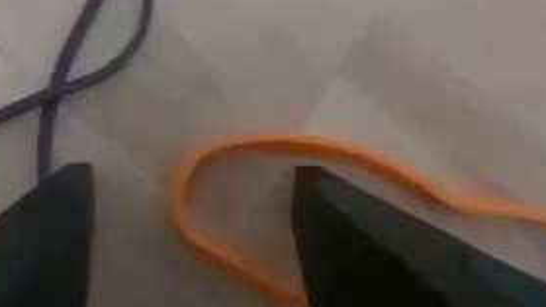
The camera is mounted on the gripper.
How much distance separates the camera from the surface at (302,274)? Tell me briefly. Somewhere near 4.2 in.
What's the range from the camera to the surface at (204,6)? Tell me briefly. It's about 4.3 in away.
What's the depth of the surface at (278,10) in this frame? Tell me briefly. I'd say 4.4 in.
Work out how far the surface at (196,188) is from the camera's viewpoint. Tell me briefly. 4.4 in, roughly.
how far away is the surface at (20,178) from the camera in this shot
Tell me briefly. That's 4.1 in.
